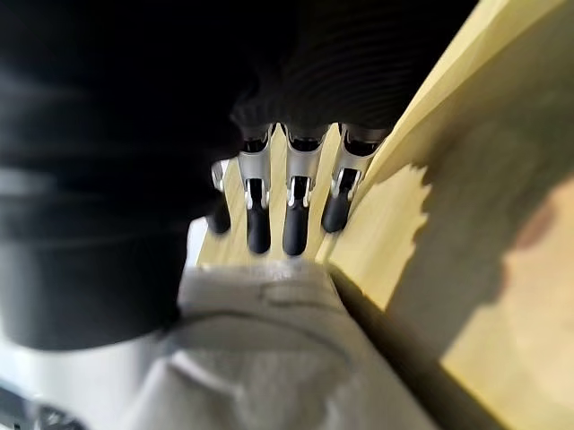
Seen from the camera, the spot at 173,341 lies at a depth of 2.7 inches.
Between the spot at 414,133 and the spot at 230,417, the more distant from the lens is the spot at 414,133.
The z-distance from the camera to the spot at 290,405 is 2.5 inches.
